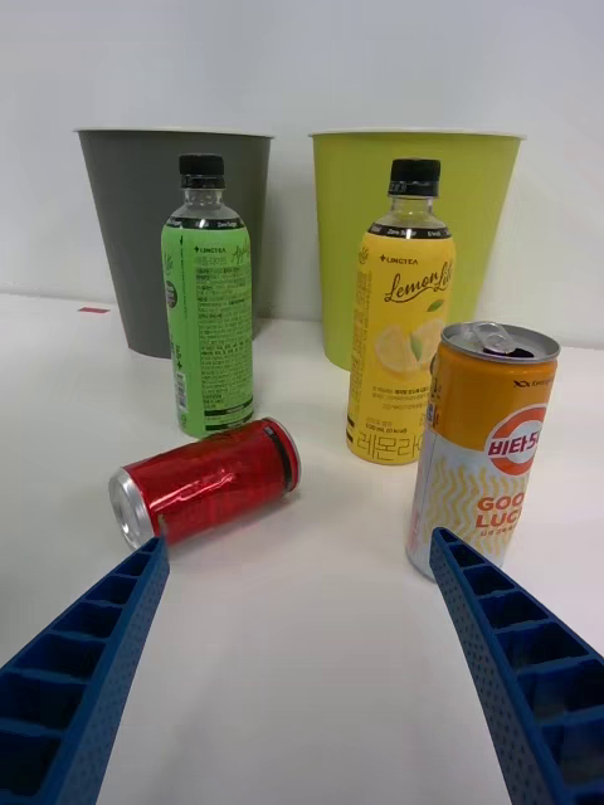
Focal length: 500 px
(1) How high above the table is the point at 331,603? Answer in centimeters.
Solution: 0cm
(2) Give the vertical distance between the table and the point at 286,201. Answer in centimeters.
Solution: 15cm
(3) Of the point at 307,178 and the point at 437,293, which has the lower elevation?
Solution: the point at 437,293
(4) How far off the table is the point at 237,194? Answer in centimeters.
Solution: 17cm
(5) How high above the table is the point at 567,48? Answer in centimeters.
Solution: 31cm
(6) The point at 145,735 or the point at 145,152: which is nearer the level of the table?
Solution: the point at 145,735
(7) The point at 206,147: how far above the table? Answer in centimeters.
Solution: 21cm
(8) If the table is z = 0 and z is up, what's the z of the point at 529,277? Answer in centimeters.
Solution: 8cm
